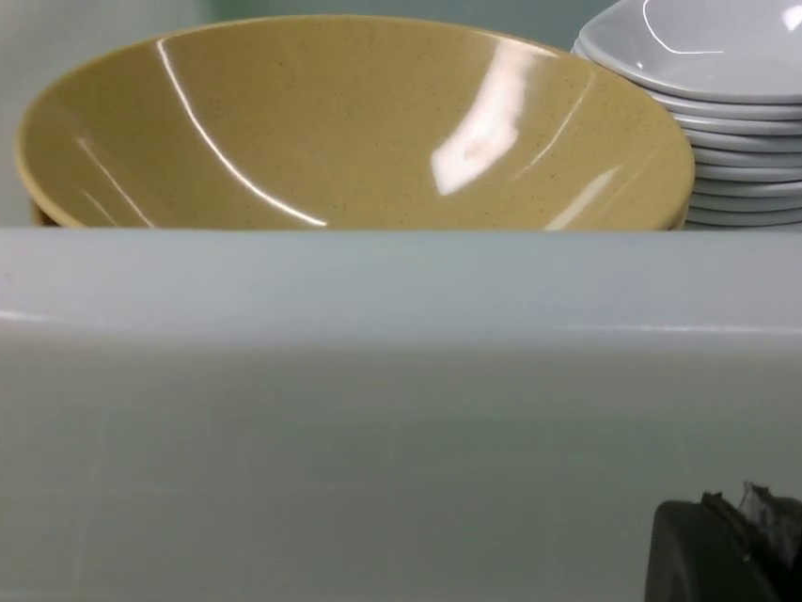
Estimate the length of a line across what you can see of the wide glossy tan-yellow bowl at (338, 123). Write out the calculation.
True size: about 21.9 cm
Edges: (23, 121), (675, 123)
Size in pixels = sqrt((675 - 23)^2 + (123 - 121)^2) = 652 px
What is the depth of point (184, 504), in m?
0.18
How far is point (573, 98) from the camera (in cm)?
33.7
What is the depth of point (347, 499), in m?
0.18
